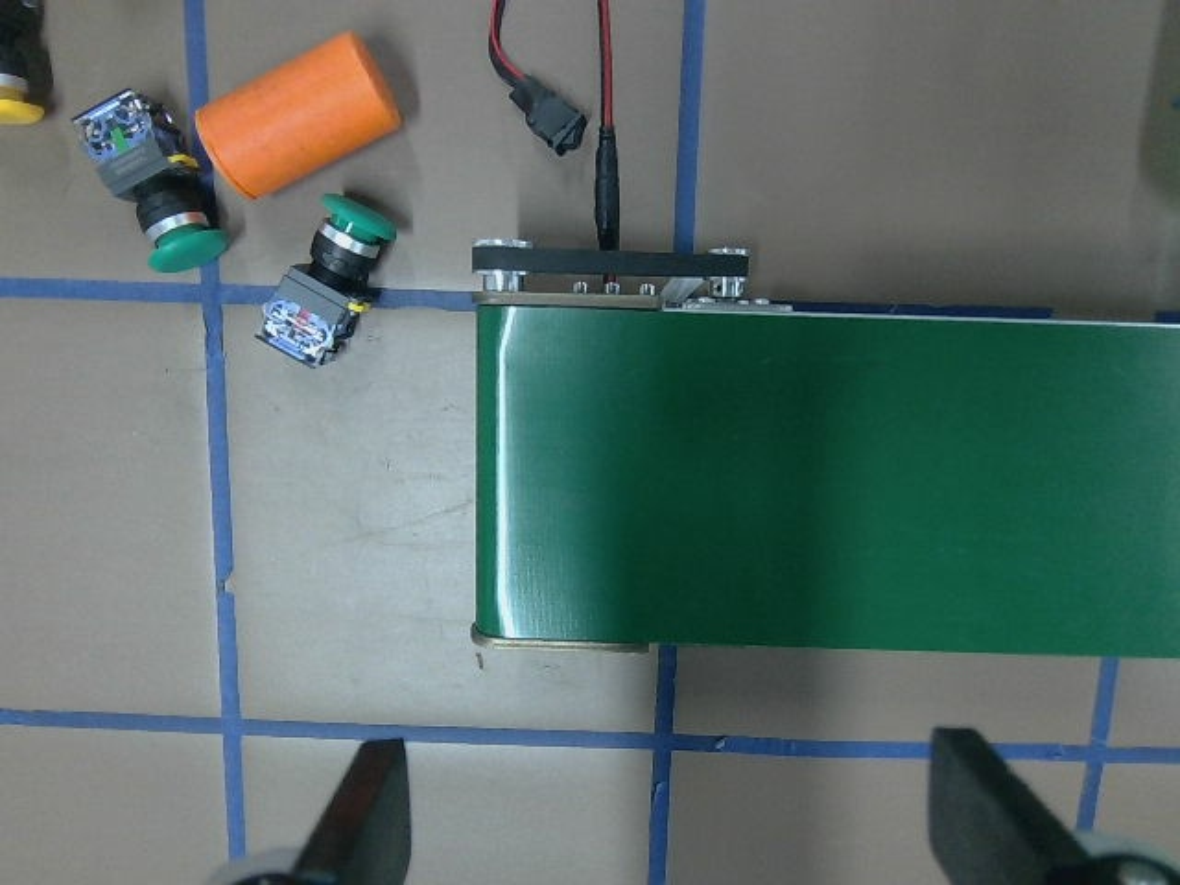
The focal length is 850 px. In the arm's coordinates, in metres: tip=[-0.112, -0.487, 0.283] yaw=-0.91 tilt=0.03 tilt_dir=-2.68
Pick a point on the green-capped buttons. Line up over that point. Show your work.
Green-capped buttons: at (183, 231)
Where the gripper would land: (629, 506)
Offset right in the image ~ -0.205 m
Offset up in the image ~ 0.127 m
Image right, in the arm's axes = (cos(yaw), sin(yaw)) = (cos(-0.91), sin(-0.91)) = (0.614, -0.790)
Image up, in the arm's axes = (-sin(yaw), cos(yaw)) = (0.790, 0.614)
Move = offset right * image right + offset up * image up = -0.205 * (0.614, -0.790) + 0.127 * (0.790, 0.614) = (-0.026, 0.240) m
Target = tip + move = (-0.112, -0.487) + (-0.026, 0.240) = (-0.138, -0.247) m
Distance to move = sqrt((-0.026)**2 + 0.240**2) = 0.241 m
Already lined up (within 0.02 m)? 0.241 >= 0.02, so no
